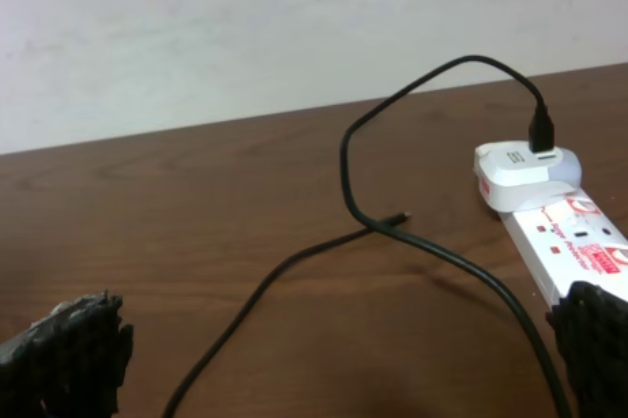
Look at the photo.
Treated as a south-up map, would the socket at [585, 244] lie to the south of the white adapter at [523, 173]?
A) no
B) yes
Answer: A) no
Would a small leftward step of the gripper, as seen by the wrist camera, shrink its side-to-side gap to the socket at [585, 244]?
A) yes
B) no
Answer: B) no
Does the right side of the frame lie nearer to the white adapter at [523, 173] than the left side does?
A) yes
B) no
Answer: A) yes
